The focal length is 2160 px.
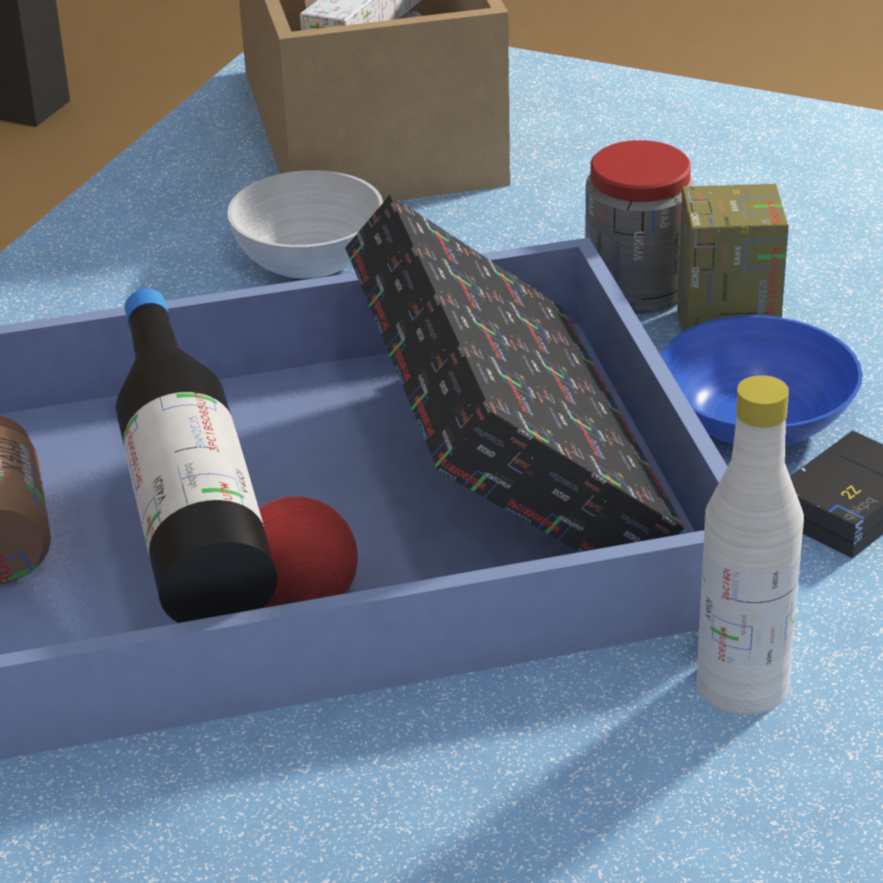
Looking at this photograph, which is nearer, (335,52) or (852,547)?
(852,547)

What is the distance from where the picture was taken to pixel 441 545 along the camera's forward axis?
1.53 metres

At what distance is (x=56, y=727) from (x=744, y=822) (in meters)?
0.43

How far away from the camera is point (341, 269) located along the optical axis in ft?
6.01

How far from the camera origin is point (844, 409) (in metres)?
1.59

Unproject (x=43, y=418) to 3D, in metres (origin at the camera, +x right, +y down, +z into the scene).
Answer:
(-0.309, -0.017, 1.675)

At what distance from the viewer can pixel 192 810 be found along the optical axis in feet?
4.36

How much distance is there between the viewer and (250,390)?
1.70m

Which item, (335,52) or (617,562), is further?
(335,52)

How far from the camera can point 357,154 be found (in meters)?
1.91

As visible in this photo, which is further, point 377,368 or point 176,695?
point 377,368

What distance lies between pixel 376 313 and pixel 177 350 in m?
0.15

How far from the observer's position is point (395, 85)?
6.176 feet

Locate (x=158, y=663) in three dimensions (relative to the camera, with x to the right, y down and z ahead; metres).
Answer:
(-0.178, 0.140, 1.357)

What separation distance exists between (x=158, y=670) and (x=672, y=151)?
2.165ft

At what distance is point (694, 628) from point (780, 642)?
0.10 metres

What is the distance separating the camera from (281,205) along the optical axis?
1891 millimetres
